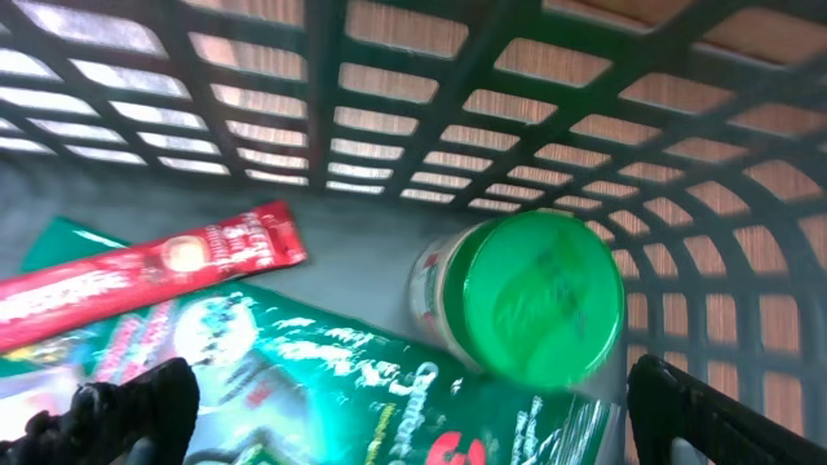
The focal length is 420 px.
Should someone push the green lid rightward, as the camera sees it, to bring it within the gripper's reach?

no

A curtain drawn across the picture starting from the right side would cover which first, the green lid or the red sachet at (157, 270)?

the green lid

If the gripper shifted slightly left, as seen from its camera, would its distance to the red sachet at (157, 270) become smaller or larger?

smaller

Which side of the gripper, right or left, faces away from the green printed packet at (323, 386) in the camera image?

right

